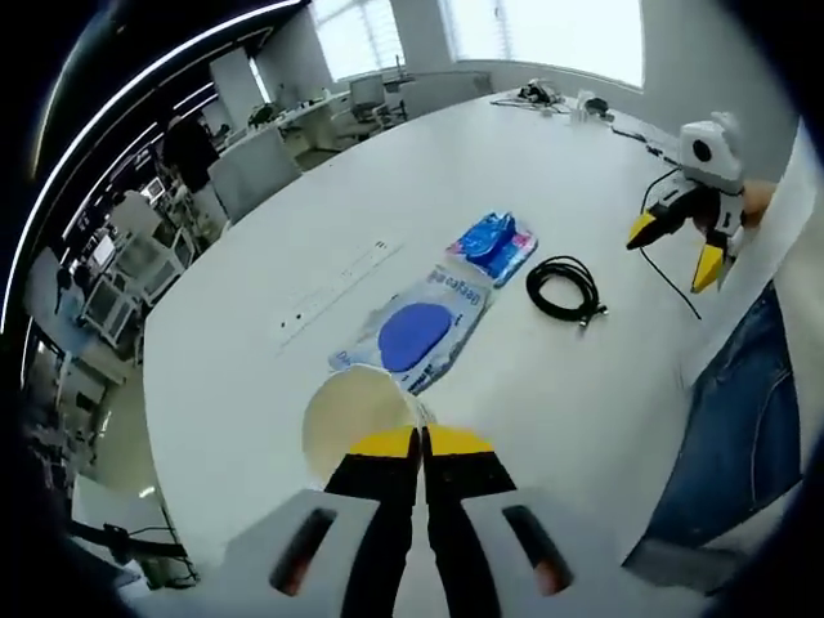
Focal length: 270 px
Ranking the paper cup and the white table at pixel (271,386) by depth, the farther comes out as the white table.
The blue packet sits 40.1 cm from the camera.
The blue disc lies at roughly 35.0 cm from the camera.
